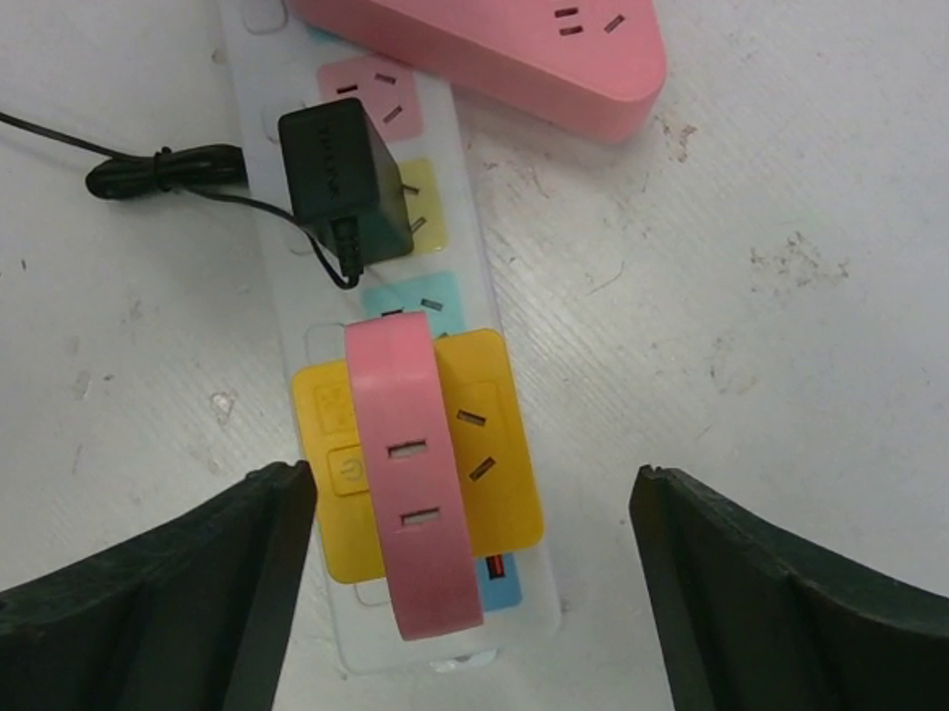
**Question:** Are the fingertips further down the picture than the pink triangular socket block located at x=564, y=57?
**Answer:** yes

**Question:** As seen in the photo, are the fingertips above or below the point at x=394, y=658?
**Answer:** above

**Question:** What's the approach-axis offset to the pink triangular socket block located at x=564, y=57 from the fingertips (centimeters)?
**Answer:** about 14.2 cm

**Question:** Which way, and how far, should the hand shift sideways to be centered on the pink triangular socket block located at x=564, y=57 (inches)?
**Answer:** 1.1 in to the right

